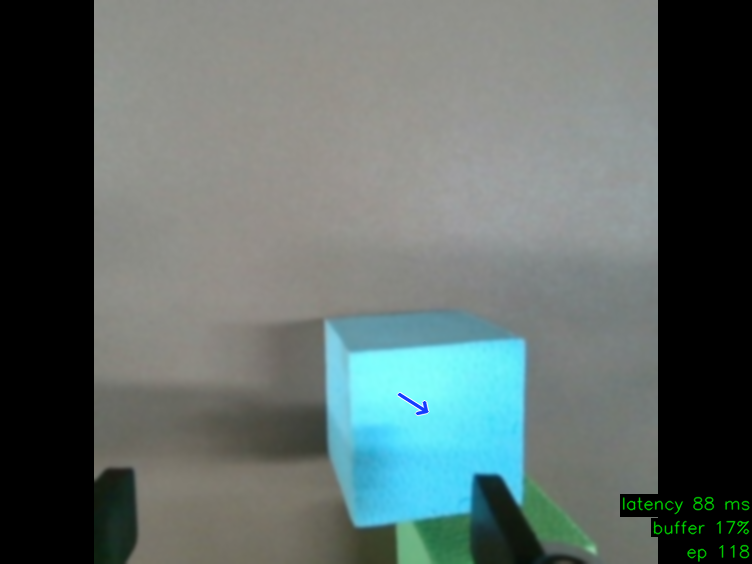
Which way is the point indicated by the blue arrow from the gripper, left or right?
right
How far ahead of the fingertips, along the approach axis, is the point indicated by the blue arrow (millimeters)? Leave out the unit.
17
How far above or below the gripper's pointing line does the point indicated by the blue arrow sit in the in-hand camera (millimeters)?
21 up
